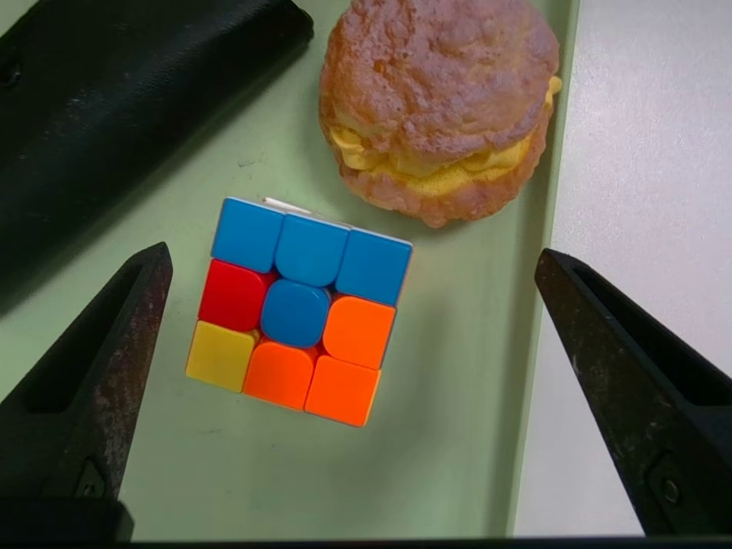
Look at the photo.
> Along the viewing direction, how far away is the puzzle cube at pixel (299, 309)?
0.139 meters
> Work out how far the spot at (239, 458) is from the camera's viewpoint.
0.203 meters
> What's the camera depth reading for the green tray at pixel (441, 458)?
0.201 meters
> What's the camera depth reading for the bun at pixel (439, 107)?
0.131 meters
